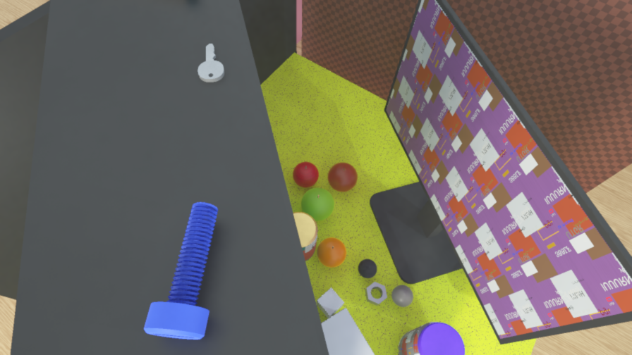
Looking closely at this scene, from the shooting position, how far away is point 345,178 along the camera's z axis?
830 millimetres

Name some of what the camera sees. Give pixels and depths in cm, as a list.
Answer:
- ball (402, 296): 72.8 cm
- nut (381, 291): 75.6 cm
- key (211, 67): 30.1 cm

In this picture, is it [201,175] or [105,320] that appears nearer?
[105,320]

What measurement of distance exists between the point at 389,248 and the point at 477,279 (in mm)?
209

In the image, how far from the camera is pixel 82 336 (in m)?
0.205

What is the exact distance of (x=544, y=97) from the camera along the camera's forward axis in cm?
81.9

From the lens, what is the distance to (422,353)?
591 millimetres

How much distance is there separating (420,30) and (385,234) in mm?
425

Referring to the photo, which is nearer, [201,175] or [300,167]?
[201,175]

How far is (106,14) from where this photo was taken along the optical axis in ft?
1.086

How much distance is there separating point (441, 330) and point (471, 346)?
176 mm

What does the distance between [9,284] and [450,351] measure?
765 mm

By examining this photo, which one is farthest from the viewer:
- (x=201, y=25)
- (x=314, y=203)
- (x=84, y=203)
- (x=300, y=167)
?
(x=300, y=167)

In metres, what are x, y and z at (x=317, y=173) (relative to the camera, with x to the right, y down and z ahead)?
(0.002, -0.009, 0.852)

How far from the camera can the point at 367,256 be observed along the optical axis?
31.79 inches

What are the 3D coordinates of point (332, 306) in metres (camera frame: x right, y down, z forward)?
(0.032, 0.249, 0.717)

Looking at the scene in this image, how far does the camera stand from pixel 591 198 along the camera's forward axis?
1683 millimetres

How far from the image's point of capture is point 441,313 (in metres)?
0.755
